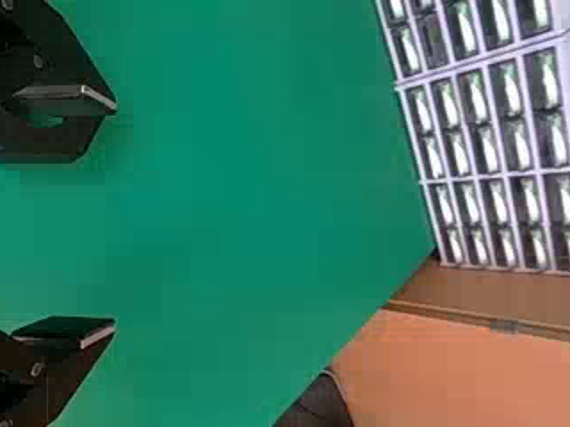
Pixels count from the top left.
How far is point (248, 98) to point (458, 404), in cm? Number only.
60.6

Which is further into the scene, point (221, 262) or point (458, 404)?
point (458, 404)

Is point (260, 157) or point (91, 155) the nearer one?
point (91, 155)

What is the range offset of point (487, 118) behind point (248, 98), in cm? Number only.
11.0

Estimate depth: point (403, 216). Answer in cm. Number only.
61.9

Any idea how far point (403, 216) is from point (260, 157), in cm? Number only.
29.4

